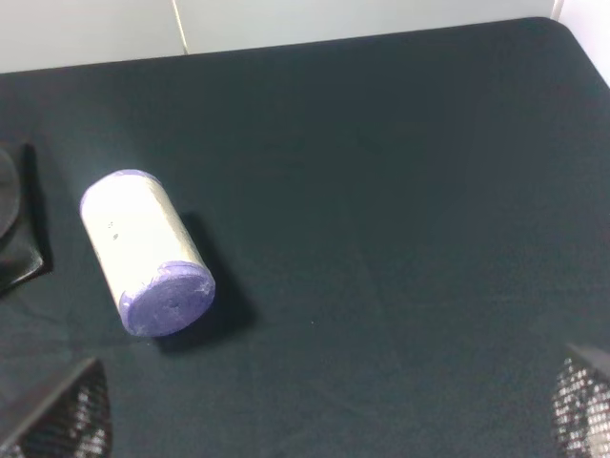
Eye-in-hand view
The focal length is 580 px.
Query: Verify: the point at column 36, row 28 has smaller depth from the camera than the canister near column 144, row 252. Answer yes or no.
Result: No.
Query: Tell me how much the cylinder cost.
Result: The photo can't show what the cylinder cost, so I can't tell.
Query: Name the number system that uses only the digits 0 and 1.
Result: Binary
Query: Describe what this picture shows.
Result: A whitish cylinder with purple ends lies on its side on a dark surface, with a black object at the left edge and blurry gripper fingers in the bottom corners.
